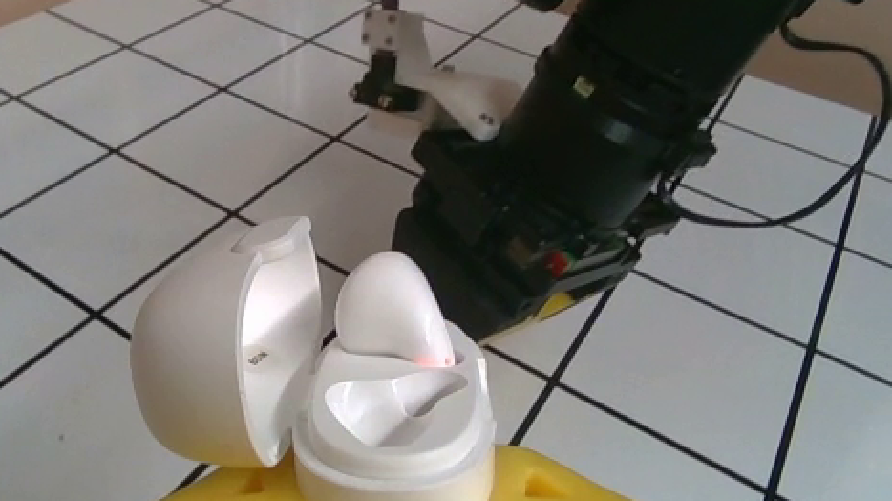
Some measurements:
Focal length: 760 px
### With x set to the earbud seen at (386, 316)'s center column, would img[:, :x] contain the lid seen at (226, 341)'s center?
yes

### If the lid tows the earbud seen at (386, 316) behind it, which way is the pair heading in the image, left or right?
left

